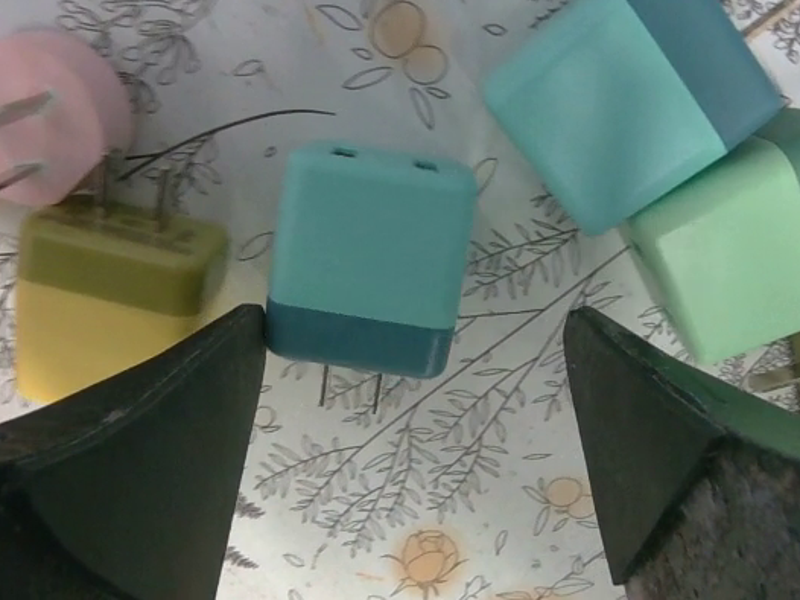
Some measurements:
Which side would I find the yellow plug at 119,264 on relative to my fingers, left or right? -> left
